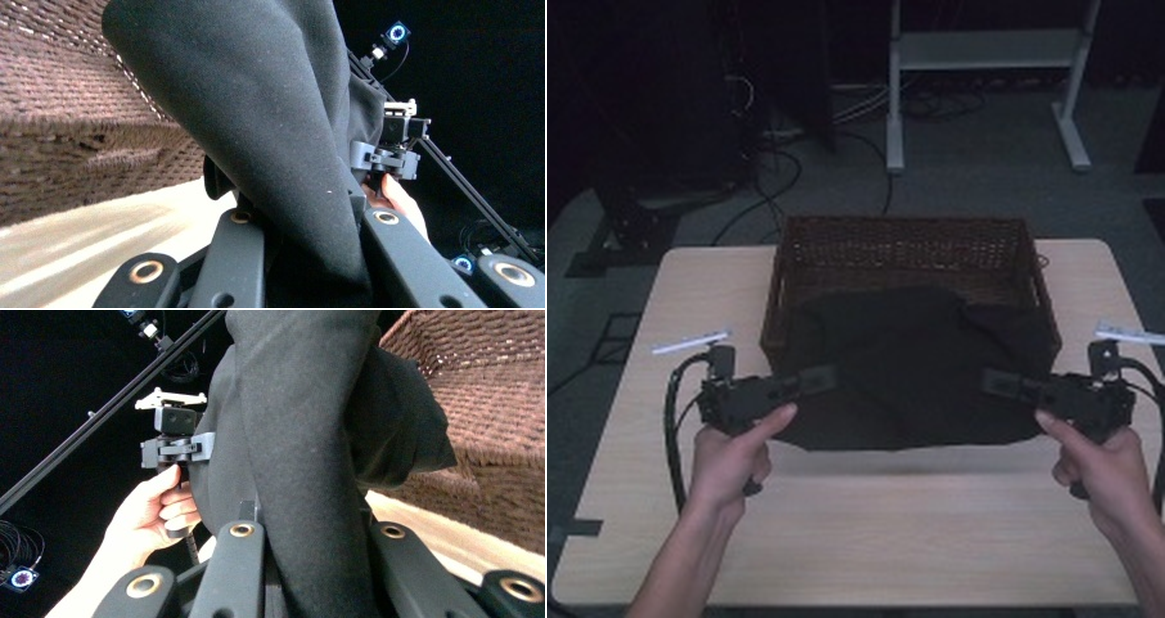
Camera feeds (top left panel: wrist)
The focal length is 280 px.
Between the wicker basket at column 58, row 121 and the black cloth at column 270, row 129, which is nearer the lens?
black cloth
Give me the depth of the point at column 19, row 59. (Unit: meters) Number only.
0.317
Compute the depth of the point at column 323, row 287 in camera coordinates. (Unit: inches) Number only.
2.8
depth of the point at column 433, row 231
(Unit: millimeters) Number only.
1288
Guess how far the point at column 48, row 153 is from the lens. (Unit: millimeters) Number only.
163
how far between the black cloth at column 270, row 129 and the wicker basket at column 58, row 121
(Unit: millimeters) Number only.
139
